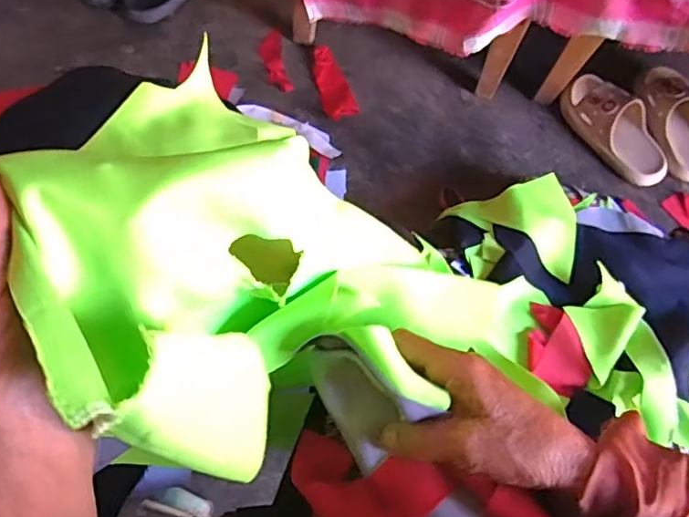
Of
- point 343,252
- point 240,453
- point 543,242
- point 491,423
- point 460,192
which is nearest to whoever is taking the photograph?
point 240,453

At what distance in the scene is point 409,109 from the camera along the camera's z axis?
1016mm

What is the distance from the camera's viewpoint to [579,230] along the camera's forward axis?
903mm

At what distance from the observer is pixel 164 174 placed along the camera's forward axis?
0.26m

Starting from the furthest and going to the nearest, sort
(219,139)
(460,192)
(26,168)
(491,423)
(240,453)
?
(460,192), (219,139), (491,423), (240,453), (26,168)

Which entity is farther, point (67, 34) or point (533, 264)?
point (67, 34)

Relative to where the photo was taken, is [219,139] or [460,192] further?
[460,192]

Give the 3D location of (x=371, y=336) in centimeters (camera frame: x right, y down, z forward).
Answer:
(1.5, 4.4, 32.6)

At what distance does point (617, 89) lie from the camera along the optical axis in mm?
995

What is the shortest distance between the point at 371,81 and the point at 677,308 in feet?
1.96

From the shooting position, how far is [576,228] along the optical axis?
2.932ft

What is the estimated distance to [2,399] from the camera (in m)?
0.21

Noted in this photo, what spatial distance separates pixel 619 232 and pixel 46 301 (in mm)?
850

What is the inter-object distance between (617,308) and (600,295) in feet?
0.09

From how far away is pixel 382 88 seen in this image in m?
1.03

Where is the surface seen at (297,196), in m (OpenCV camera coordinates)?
(-0.026, -0.034, 0.314)

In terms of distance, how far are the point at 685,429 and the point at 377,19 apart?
2.360 feet

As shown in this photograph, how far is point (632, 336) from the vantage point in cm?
80.8

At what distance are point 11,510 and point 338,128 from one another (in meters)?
0.84

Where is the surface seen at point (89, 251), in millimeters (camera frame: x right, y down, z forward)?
(-111, -3, 244)

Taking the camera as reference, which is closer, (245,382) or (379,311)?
(245,382)

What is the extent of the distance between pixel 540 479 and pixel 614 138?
81.5cm

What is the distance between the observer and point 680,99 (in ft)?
3.27
